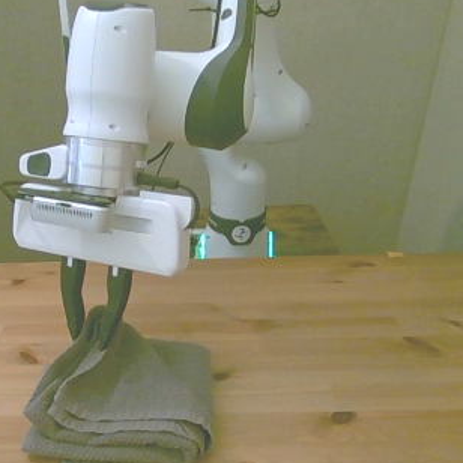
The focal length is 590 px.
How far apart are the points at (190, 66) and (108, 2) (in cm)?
10.7
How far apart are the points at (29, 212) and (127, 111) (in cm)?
15.7
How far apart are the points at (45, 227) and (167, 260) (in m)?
0.144
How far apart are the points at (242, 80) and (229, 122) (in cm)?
4.4
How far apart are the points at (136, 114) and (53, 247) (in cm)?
16.5
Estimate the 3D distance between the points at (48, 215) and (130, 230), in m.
0.097
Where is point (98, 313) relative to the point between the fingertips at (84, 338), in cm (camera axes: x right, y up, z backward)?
1.8, 2.9, 2.8
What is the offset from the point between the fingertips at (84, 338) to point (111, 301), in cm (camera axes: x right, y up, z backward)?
3.2, 4.2, 2.0
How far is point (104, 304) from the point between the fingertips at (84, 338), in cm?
5.7
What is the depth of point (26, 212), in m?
0.640
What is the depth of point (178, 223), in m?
0.580
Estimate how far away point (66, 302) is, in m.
0.652
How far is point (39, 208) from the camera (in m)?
0.635
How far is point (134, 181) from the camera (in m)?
0.590
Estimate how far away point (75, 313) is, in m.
0.653
